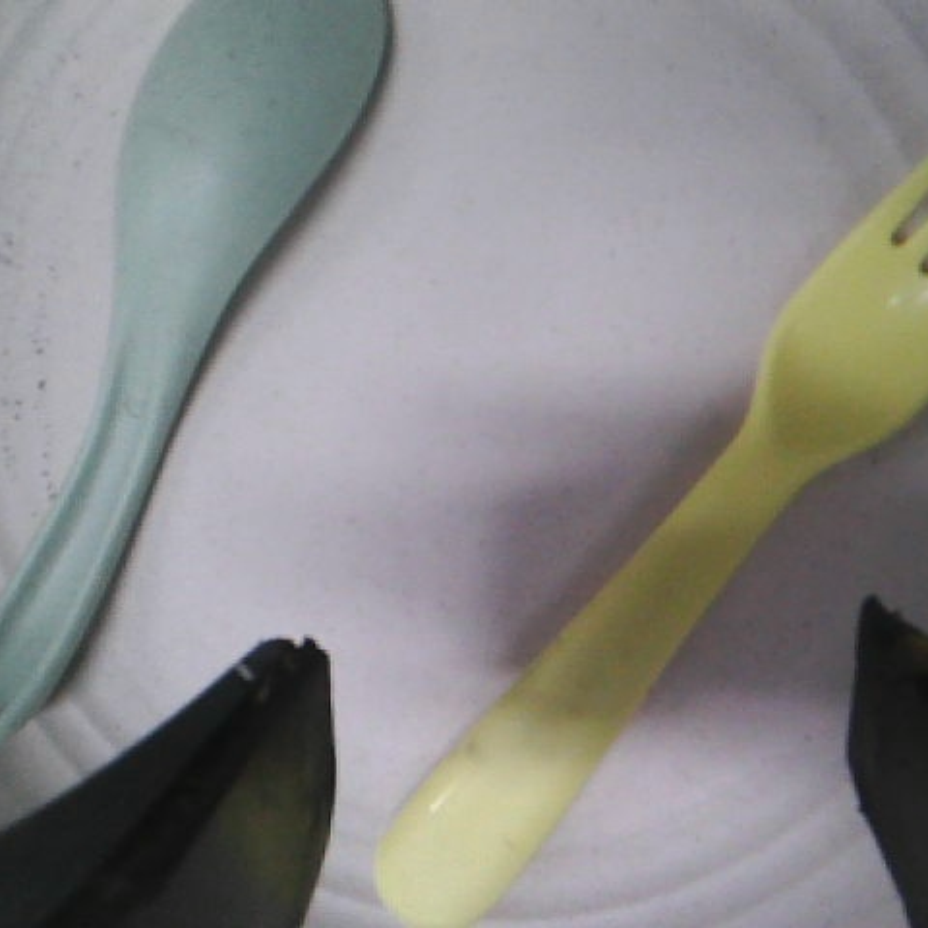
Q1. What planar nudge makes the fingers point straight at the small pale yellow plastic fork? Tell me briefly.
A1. About 1.7 in to the right and 1.5 in up.

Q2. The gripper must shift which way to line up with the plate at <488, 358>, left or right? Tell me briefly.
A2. The plate? left.

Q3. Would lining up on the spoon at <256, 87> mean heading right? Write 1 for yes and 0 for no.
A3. 0

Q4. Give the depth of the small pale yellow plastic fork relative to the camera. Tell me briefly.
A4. Somewhere near 5.5 in.

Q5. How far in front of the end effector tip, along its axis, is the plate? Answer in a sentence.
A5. I'd say 2.1 in.

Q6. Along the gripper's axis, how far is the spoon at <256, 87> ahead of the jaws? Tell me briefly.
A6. 2.1 in from the fingertips.

